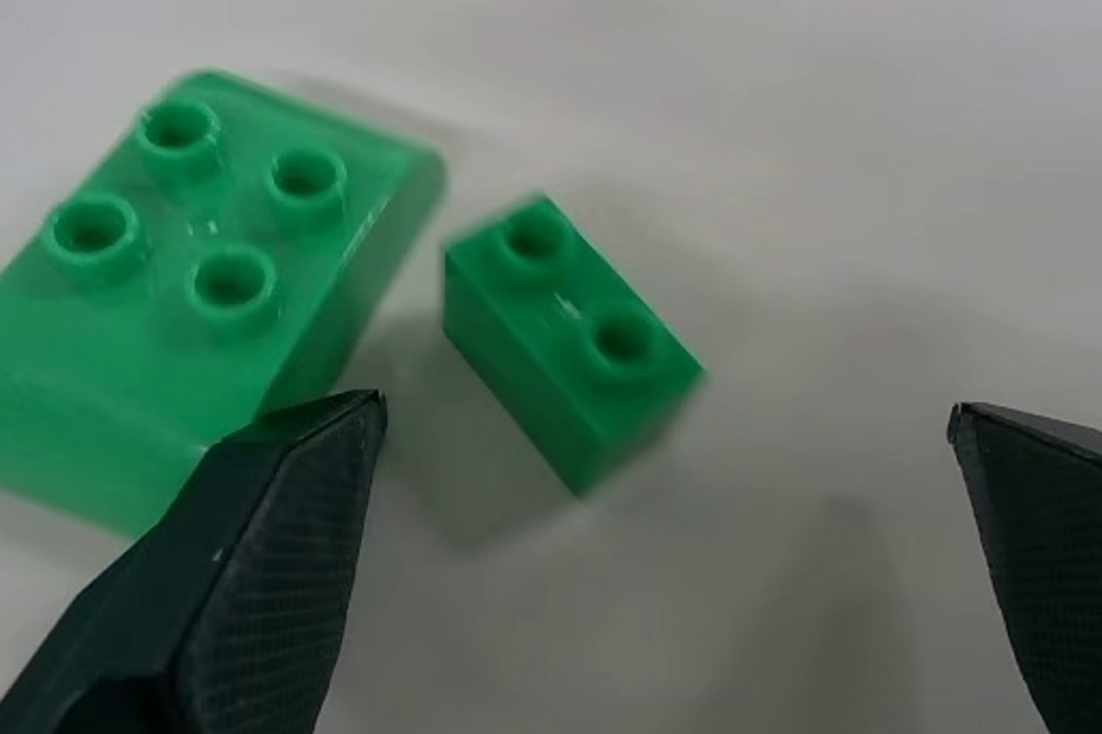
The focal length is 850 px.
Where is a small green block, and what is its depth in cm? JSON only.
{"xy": [568, 341], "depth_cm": 9.7}
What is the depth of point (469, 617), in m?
0.096
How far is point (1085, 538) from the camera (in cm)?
7.3
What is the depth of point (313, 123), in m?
0.108
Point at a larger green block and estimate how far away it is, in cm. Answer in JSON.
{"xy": [165, 319], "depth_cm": 9.1}
